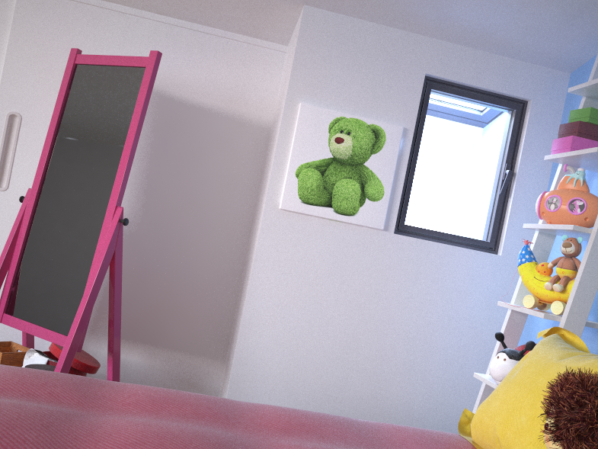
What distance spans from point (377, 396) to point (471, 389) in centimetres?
42

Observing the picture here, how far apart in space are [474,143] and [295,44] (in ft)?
2.93

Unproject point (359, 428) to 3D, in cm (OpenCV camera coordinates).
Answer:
(15, 51, 168)

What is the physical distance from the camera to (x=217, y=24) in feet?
9.96

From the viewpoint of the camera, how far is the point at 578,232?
2294mm

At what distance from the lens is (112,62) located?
2.64m

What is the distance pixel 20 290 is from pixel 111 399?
1.29m

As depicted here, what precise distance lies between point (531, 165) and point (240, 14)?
56.0 inches

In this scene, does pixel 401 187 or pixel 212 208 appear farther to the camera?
pixel 212 208

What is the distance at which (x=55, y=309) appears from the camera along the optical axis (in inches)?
99.1

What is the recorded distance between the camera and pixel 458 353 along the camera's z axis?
9.54 feet

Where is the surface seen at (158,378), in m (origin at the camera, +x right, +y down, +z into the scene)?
(-0.64, 0.70, 3.06)

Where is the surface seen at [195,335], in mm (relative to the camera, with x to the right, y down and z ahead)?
(-476, 508, 3089)

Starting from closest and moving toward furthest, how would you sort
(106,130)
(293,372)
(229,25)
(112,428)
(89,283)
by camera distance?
(112,428) < (89,283) < (106,130) < (293,372) < (229,25)

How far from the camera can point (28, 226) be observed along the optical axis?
269cm

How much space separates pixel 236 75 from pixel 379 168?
2.67 feet

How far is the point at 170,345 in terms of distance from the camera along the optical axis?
3071 millimetres

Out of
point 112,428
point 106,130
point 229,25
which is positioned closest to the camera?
point 112,428

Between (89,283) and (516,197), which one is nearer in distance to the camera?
(89,283)

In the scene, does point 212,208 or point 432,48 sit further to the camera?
point 212,208

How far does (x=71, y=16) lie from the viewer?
2.99 m

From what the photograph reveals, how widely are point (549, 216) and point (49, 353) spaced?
6.52 feet

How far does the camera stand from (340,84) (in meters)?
2.81
